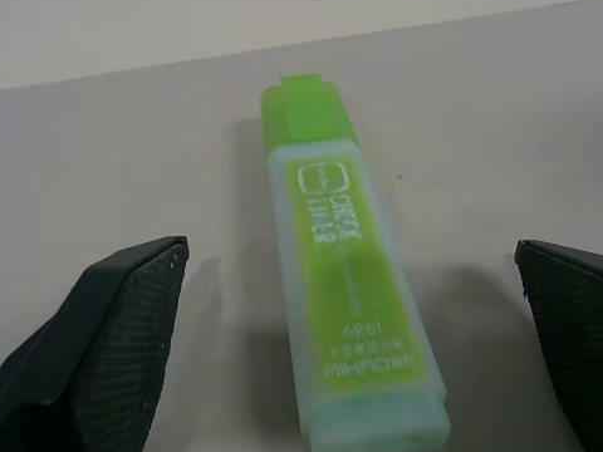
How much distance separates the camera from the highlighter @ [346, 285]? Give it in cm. 9.1 cm.
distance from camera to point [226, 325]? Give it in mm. 108 mm.
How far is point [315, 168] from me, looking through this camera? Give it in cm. 11.7 cm.
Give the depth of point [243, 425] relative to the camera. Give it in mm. 91 mm.
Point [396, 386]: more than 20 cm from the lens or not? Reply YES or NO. NO.
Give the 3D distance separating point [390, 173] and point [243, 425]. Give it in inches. 3.3 in.
